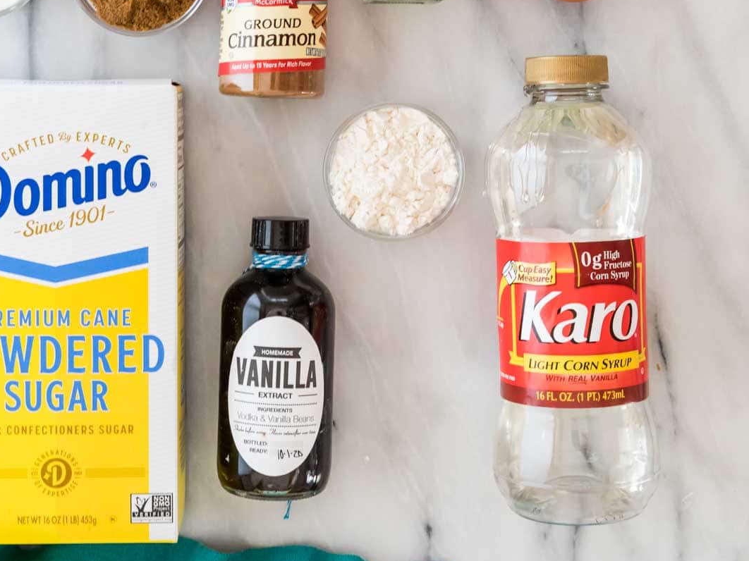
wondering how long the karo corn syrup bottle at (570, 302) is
193mm.
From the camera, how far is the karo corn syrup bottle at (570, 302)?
543mm.
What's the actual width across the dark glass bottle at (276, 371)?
45mm.
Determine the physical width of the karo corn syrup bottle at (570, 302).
60mm.
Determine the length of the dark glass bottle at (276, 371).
111mm.
